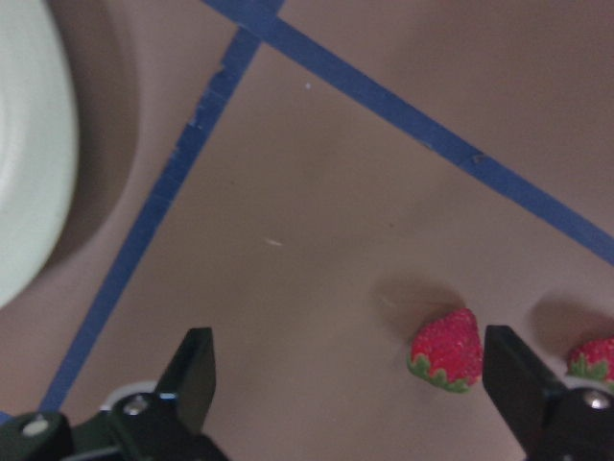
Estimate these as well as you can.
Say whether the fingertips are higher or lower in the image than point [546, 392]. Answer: higher
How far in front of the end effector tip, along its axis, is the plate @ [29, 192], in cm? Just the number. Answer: 2.3
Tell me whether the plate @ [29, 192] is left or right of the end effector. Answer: left
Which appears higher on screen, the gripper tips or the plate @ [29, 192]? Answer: the plate @ [29, 192]
